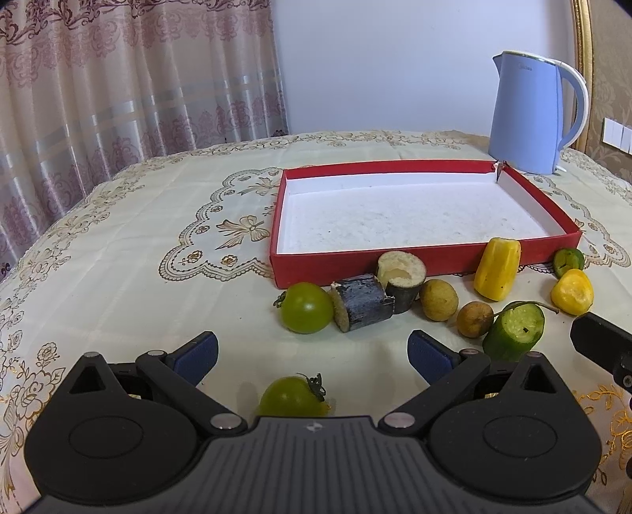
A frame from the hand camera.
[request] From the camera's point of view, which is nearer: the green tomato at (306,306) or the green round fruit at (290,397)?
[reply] The green round fruit is closer.
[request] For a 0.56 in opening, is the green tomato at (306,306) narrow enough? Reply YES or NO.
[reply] NO
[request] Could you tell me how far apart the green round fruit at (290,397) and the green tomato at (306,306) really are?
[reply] roughly 3 in
